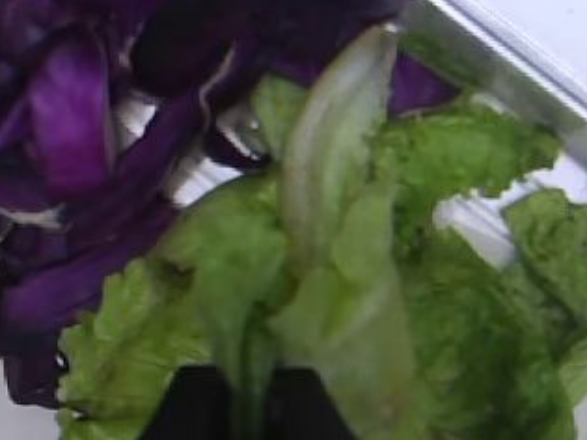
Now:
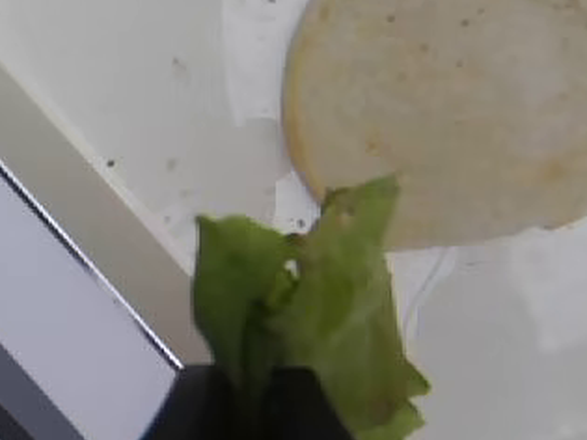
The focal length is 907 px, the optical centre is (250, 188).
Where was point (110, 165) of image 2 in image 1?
out of view
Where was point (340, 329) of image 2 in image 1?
moved
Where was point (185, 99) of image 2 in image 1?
out of view
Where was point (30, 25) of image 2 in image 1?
out of view
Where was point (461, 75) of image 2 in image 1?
out of view
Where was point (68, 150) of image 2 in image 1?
out of view
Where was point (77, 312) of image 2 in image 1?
out of view
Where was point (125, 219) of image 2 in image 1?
out of view
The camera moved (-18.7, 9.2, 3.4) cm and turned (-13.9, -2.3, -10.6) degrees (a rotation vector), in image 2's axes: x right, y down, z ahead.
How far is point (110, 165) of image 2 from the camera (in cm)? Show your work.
Match in image 1: out of view, so can't triangulate
Depth by eye ~ 26.8 cm
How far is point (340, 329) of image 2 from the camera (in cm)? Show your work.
Match in image 1: it moved, so can't triangulate
Depth by eye ~ 12.3 cm
